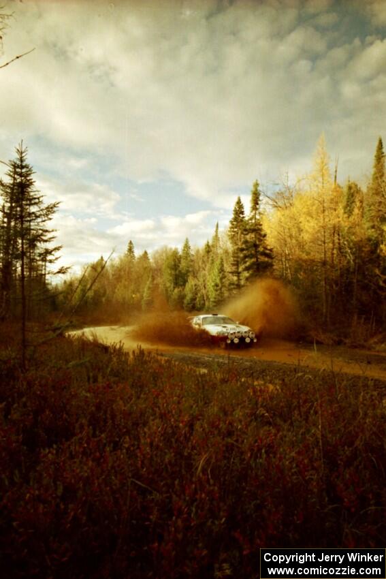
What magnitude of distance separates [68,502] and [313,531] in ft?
6.52

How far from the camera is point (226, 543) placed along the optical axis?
7.20ft

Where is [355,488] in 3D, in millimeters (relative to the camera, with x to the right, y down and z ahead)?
(1467, 1796, 2623)

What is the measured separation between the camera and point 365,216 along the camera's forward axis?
36.8 meters

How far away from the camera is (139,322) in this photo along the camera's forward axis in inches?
1103

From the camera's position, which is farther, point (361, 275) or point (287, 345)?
point (361, 275)

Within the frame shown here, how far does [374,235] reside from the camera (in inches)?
1303

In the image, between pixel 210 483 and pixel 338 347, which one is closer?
pixel 210 483

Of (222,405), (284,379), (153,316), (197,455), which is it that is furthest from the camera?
(153,316)

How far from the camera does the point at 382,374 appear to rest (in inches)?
469

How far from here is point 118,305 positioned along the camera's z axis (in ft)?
177

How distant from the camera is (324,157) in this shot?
23953 millimetres

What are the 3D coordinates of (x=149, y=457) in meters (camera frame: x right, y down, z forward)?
(-0.45, 1.72, 2.98)

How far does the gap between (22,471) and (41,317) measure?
49.2ft

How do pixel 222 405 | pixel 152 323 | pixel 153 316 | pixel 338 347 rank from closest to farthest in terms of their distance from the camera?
pixel 222 405, pixel 338 347, pixel 152 323, pixel 153 316

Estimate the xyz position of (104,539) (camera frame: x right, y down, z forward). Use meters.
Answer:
(-0.64, 1.81, 2.11)

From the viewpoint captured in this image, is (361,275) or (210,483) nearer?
(210,483)

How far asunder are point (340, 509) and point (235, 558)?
1.24 metres

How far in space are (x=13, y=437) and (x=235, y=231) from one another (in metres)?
33.4

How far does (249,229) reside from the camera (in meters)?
28.6

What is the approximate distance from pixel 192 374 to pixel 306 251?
22.7 meters

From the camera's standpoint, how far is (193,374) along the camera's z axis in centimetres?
744

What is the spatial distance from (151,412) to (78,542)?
227 centimetres
